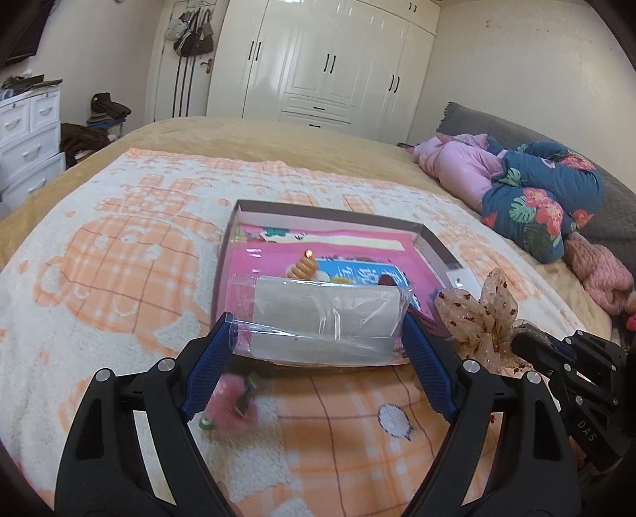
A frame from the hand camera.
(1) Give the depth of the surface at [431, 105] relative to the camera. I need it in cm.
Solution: 221.4 cm
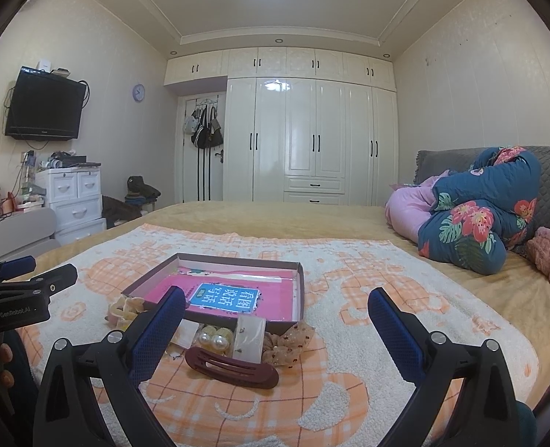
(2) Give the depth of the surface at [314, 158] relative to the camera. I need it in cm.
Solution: 278.1 cm
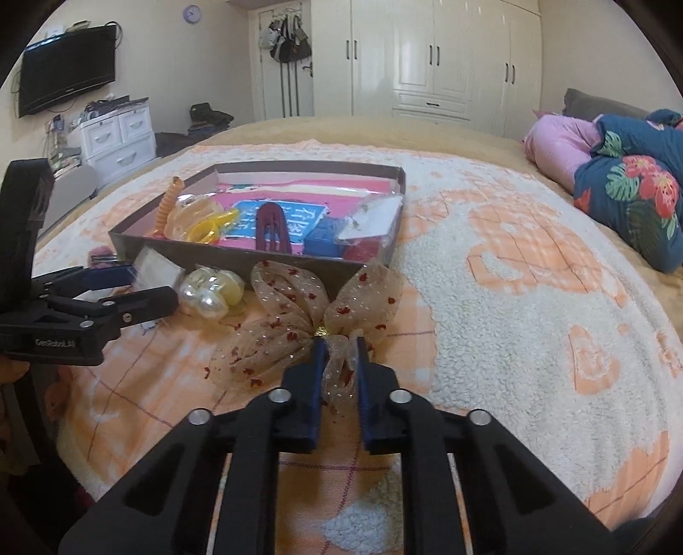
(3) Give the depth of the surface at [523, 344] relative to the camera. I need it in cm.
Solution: 13.7 cm
